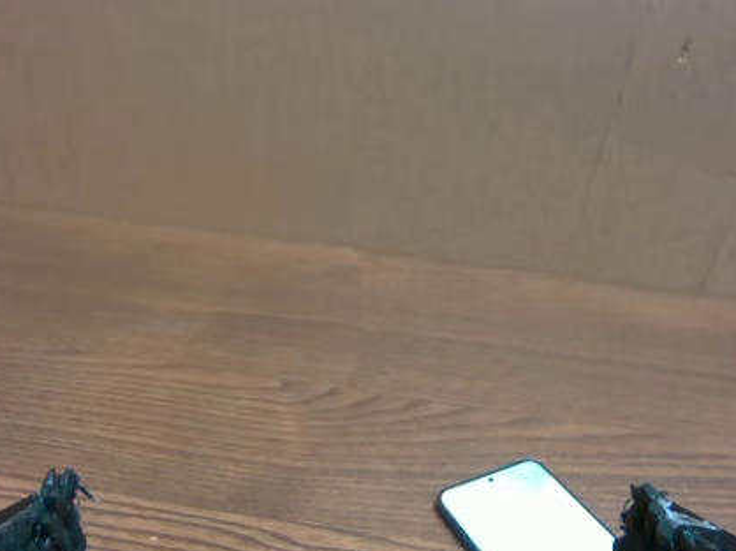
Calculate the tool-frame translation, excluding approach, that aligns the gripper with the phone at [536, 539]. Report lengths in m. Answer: The sideways and vertical offset from the gripper's axis to the phone at [536, 539] is 0.093 m to the right and 0.163 m down.
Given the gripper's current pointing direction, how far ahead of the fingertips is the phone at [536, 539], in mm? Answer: Along the tool axis, the phone at [536, 539] sits beyond the tool tip by 146 mm.
